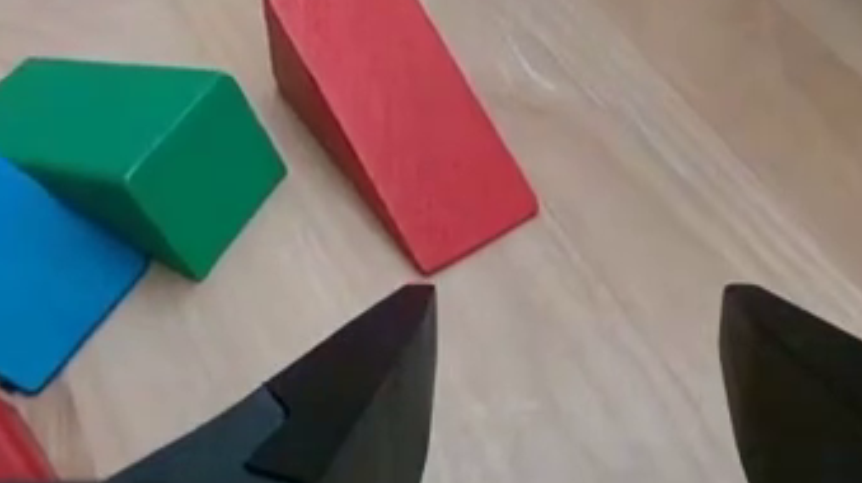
Prompt: I'm wondering whether the green block near <143, 141> is less wide than 20 millimetres.
[a] No
[b] Yes
Response: [a]

Prompt: which one is more distant the red block near <369, 74> or the green block near <143, 141>
[a] the green block
[b] the red block
Response: [b]

